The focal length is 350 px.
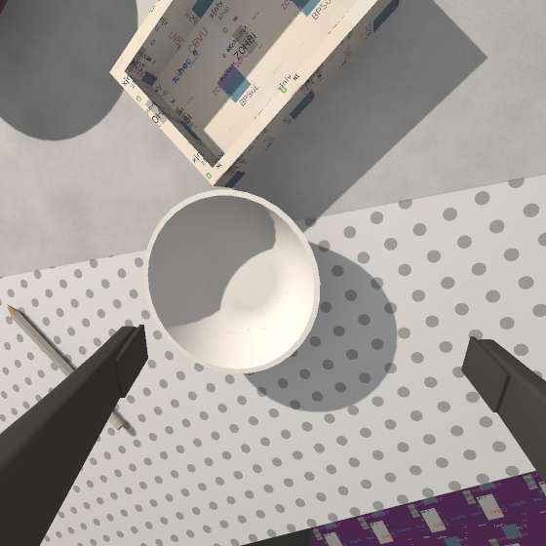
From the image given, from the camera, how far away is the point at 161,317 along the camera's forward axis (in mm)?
209

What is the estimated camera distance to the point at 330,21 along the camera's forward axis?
0.179 metres

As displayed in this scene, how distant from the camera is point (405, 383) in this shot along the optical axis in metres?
0.208

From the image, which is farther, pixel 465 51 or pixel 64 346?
pixel 64 346

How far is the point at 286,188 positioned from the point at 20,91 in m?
0.195

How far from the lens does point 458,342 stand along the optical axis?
196 mm

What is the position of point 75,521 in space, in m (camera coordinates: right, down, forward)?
(-0.172, 0.216, 0.305)

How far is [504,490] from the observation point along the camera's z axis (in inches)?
42.66

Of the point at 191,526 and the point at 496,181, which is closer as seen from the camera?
the point at 496,181

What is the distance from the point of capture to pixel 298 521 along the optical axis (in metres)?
0.246

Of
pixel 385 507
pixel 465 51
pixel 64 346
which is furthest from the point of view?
pixel 64 346

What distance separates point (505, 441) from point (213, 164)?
0.226 metres

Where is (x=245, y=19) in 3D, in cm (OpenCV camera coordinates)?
(-1.5, -13.7, 18.9)

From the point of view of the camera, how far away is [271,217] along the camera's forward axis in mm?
189

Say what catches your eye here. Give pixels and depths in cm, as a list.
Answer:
- pencil [53, 354]: 26.7 cm
- tray [239, 70]: 19.5 cm
- bowl [231, 281]: 22.0 cm

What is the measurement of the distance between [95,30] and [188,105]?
0.079 metres

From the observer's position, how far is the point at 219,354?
211mm

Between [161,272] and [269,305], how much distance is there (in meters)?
0.068
